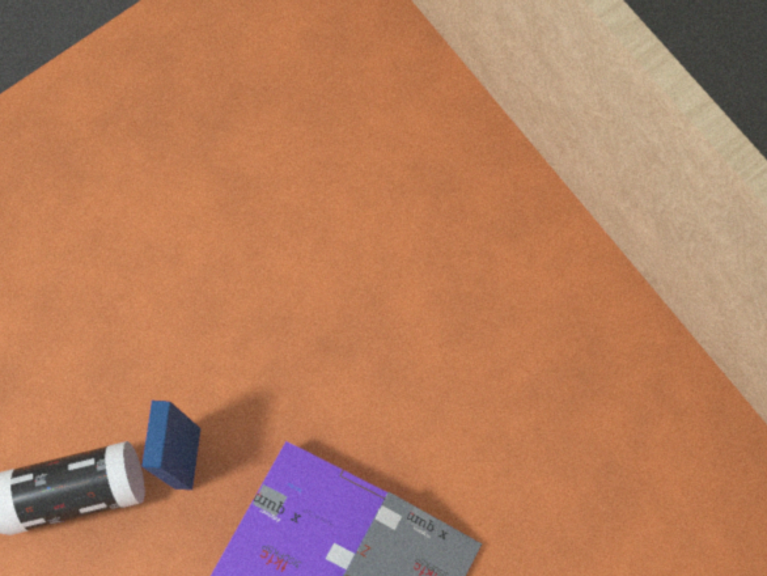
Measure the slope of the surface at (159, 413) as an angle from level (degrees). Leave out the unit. 0
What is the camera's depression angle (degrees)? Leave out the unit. 70
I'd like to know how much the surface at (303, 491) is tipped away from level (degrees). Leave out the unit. 0
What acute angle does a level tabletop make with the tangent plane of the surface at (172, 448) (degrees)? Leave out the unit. 90
